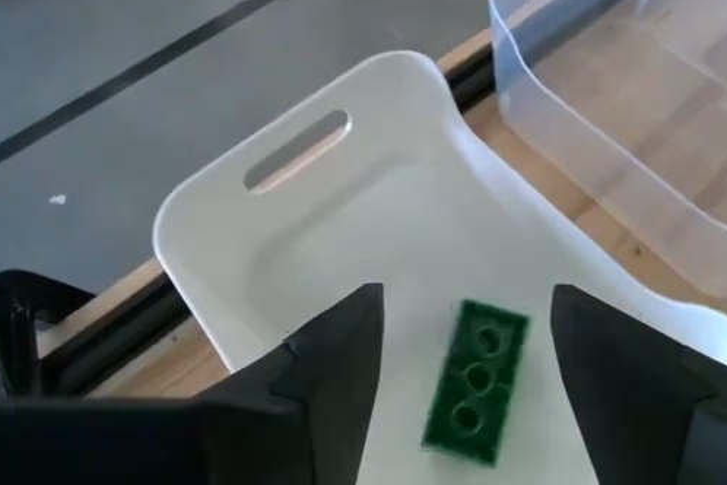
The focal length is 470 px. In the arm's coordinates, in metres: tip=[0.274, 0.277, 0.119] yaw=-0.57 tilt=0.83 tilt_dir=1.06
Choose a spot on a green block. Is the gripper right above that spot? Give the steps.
Green block: at (475, 376)
Spot straight below the gripper: (475, 386)
Error right in the picture ≈ 0.000 m
Error up in the picture ≈ 0.004 m
Picture right, in the arm's axes = (cos(yaw), sin(yaw)) = (cos(-0.57), sin(-0.57)) = (0.842, -0.540)
Picture up, in the arm's axes = (-sin(yaw), cos(yaw)) = (0.540, 0.842)
Move = error right · picture right + error up · picture up = 0.000 · (0.842, -0.540) + 0.004 · (0.540, 0.842) = (0.002, 0.003) m
New position = tip + move = (0.274, 0.277) + (0.002, 0.003) = (0.276, 0.280) m
Distance to move = √(0.002² + 0.003²) = 0.004 m
Lined up (within 0.02 m)? 0.004 < 0.02, so yes
